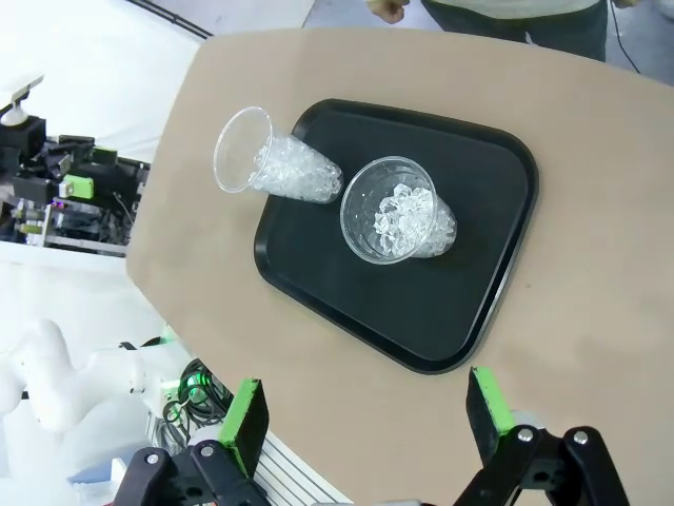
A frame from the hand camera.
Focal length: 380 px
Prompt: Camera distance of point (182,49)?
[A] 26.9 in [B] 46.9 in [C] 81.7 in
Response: C

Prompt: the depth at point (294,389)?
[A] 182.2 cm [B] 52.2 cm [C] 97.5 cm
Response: B

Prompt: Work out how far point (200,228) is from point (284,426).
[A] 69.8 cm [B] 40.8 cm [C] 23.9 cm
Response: B

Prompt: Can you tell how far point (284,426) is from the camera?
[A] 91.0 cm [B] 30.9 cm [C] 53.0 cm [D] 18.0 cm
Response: C

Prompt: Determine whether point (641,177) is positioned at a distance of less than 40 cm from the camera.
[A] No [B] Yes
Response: B

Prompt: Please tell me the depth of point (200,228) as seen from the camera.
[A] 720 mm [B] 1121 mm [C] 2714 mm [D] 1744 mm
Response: A

